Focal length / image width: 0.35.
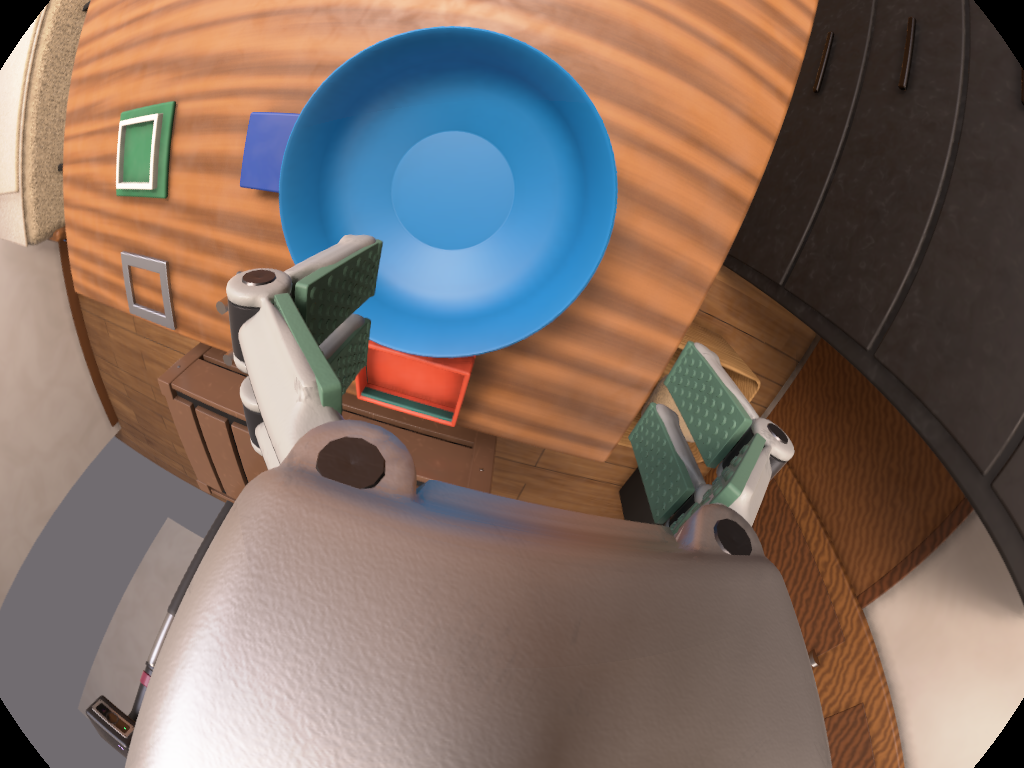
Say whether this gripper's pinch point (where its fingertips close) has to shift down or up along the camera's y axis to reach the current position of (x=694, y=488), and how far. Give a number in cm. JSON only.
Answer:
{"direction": "down", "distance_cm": 4.6}

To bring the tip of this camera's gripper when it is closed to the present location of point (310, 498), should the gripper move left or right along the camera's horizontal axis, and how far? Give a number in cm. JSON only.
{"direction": "left", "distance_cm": 2.4}

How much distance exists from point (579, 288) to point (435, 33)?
217 mm

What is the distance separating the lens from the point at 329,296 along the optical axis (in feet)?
0.267

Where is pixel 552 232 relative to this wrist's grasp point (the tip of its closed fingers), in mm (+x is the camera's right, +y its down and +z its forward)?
(30, -117, 160)

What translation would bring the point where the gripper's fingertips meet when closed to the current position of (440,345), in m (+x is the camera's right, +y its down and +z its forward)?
(-0.065, -0.020, 0.173)

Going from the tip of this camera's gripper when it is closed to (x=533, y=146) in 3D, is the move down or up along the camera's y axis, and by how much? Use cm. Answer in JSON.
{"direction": "up", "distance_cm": 18.2}

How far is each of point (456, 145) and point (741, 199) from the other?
0.896 ft

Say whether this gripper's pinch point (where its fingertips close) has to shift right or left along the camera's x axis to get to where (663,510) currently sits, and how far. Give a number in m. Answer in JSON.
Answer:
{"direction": "right", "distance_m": 0.047}

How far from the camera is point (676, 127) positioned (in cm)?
24.3

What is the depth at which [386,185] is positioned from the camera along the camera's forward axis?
28.0 cm

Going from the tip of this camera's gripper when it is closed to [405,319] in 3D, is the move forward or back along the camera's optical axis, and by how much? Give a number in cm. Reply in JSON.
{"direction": "forward", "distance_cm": 18.4}

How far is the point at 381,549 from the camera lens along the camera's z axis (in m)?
0.030

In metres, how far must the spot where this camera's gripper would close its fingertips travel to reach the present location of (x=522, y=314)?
0.173

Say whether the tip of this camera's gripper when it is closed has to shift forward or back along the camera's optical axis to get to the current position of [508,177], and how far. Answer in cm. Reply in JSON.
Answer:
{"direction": "forward", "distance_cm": 14.9}

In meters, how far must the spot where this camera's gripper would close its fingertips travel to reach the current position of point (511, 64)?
0.223

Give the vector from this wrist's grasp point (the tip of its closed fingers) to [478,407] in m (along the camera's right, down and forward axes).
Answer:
(-0.044, 0.040, 0.299)

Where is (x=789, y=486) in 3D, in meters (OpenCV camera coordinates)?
(1.066, 0.394, 1.067)

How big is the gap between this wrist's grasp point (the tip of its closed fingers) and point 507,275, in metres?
0.204

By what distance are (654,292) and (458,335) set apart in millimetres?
198
